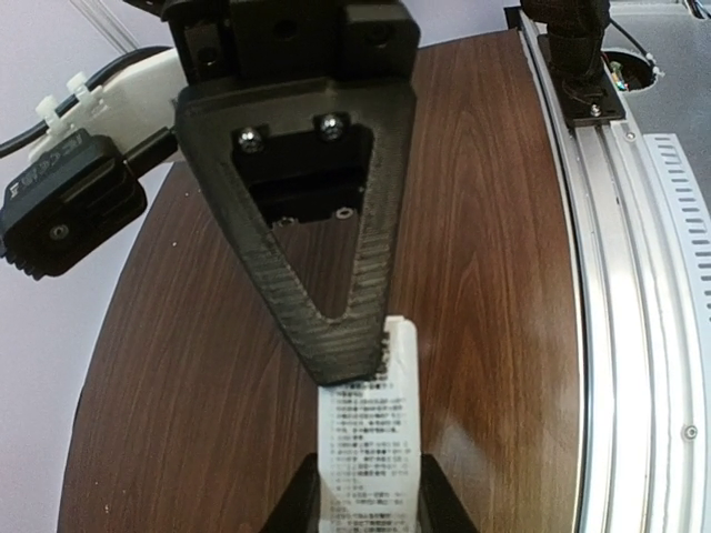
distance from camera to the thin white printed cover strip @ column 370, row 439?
~8.1 centimetres
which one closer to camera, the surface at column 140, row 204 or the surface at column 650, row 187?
the surface at column 140, row 204
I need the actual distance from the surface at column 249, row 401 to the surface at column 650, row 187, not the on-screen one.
~43.1 centimetres
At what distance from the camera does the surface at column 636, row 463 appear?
~18.6 centimetres
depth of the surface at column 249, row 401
~34.3 centimetres
